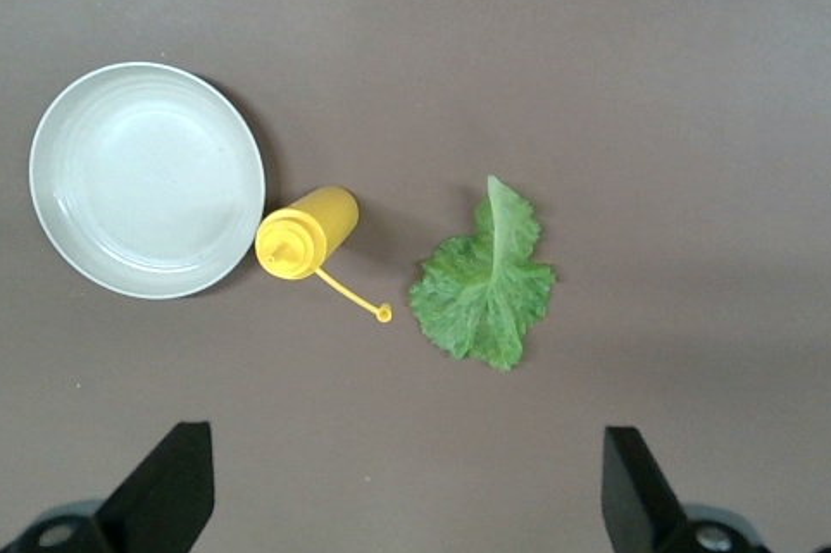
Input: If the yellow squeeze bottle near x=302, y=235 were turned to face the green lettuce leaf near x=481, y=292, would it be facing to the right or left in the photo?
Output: Right
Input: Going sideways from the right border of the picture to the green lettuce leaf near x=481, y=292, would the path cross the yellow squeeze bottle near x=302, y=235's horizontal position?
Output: No
